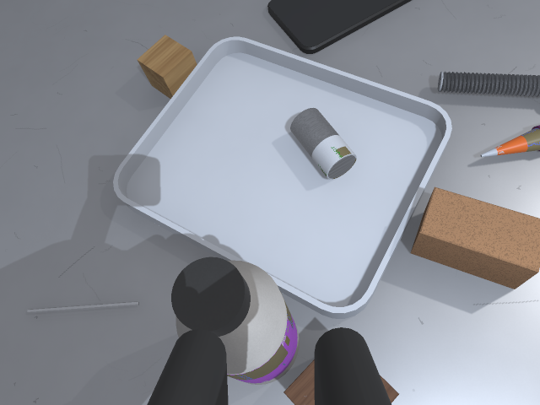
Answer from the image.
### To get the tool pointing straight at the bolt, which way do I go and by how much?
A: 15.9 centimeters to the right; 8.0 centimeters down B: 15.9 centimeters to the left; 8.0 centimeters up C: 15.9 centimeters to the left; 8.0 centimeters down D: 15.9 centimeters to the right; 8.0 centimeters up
D

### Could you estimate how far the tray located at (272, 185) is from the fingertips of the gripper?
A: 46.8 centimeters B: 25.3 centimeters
B

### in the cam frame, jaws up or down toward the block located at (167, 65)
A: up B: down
A

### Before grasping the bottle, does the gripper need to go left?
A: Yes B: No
A

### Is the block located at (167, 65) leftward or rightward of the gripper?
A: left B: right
A

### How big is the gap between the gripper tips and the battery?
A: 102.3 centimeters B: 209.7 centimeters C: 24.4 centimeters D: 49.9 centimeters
C

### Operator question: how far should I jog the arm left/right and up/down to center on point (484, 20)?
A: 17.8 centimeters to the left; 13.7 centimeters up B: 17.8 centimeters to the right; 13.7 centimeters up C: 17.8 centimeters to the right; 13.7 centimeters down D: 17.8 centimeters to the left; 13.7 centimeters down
B

